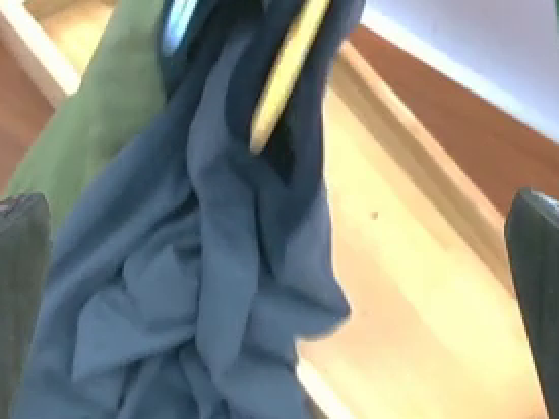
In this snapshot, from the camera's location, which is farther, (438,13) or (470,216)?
(438,13)

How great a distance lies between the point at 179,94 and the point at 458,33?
1.379 feet

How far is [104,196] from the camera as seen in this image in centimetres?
51.2

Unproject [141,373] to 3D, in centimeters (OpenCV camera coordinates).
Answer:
(-9.2, 10.7, 54.7)

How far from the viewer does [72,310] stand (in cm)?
53.1

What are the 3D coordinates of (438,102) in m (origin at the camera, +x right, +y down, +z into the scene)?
(0.158, -0.107, 0.791)

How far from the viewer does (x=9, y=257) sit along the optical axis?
130 mm

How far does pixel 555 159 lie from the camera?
2.661 ft

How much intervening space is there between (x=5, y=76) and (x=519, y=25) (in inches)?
18.59

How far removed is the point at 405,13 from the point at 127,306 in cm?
44.4

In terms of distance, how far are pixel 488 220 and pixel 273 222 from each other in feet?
0.919

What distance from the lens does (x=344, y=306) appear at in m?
0.547

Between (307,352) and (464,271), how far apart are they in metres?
0.168

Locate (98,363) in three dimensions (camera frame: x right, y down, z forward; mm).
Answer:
(-114, 95, 519)

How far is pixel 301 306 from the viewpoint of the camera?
0.533 metres

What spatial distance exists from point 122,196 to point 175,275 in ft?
0.198

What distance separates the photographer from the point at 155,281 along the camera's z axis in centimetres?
51.3

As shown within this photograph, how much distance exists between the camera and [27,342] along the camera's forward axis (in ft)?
0.464

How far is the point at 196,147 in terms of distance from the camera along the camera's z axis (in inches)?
18.36
